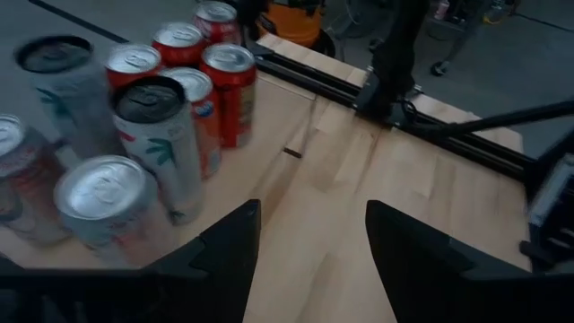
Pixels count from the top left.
farther from camera: the spot at 523,56 or the spot at 138,14?
[A] the spot at 138,14 [B] the spot at 523,56
Answer: [B] the spot at 523,56
I'd like the distance from the camera to the spot at 370,121.
[A] 0.71 meters [B] 1.20 meters
Answer: [A] 0.71 meters
Find the depth of the spot at 215,21.
[A] 0.25 meters [B] 0.37 meters [C] 0.54 meters [D] 0.17 meters
Answer: [B] 0.37 meters
what is distance of the spot at 543,61 to the camera
[A] 5.47 meters [B] 2.97 meters [C] 10.07 meters [D] 18.54 meters
Answer: [B] 2.97 meters
Compute the norm of the vector from the spot at 370,121 to the spot at 138,14.
[A] 2.60 meters [B] 1.52 meters [C] 0.52 meters [D] 0.89 meters
Answer: [A] 2.60 meters
What's the distance to the spot at 16,14 from the camera position?
[A] 2.16 meters [B] 8.97 meters [C] 4.40 meters
Answer: [A] 2.16 meters
